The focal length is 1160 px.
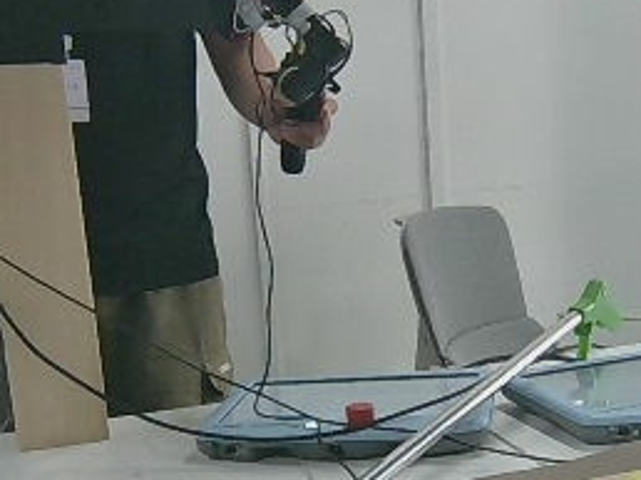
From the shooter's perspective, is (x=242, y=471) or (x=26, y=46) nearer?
(x=242, y=471)

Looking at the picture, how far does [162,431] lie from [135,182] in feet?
1.59

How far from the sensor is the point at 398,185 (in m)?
2.71

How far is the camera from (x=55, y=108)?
4.001ft

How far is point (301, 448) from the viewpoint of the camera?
3.686 feet

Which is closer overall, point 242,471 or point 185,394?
point 242,471

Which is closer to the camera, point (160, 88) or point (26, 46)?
point (26, 46)

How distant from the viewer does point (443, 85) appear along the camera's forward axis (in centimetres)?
270.9

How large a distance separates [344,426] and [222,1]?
0.47 metres

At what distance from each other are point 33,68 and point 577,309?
63.9cm

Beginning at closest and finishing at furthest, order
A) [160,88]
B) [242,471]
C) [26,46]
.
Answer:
[242,471]
[26,46]
[160,88]

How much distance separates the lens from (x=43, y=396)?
1.23 metres

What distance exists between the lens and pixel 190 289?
1.69 meters

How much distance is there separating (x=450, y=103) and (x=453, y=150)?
0.354 ft

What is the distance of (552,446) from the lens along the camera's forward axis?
3.673 ft

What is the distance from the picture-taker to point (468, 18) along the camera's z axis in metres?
2.71

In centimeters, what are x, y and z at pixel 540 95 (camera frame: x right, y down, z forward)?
(52.6, -34.4, 277.7)

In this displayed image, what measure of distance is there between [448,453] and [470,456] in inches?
0.91

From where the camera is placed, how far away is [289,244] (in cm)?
265.8

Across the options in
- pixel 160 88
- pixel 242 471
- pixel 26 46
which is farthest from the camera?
pixel 160 88

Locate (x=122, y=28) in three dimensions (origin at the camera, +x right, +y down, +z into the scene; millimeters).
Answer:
(-197, -211, 1226)

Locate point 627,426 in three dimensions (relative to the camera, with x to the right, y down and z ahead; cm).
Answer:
(29.8, 18.0, 109.1)

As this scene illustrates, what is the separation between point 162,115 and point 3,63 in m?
0.48
